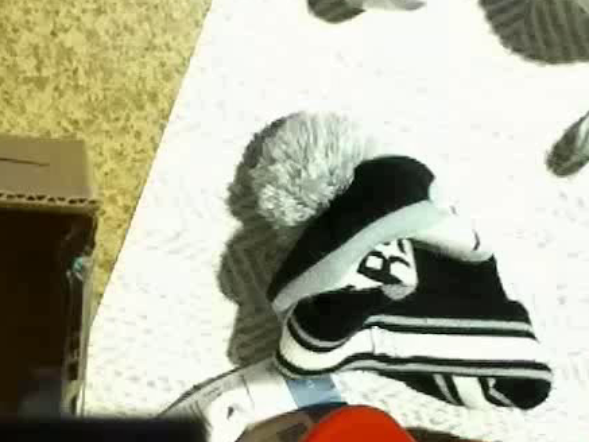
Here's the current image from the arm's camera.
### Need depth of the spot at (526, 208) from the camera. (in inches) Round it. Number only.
26

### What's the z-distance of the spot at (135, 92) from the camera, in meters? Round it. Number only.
0.58

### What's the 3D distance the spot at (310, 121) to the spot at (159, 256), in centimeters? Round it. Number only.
12

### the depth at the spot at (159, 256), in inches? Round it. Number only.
24

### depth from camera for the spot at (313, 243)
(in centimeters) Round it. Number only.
56

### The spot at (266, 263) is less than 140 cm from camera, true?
Yes.

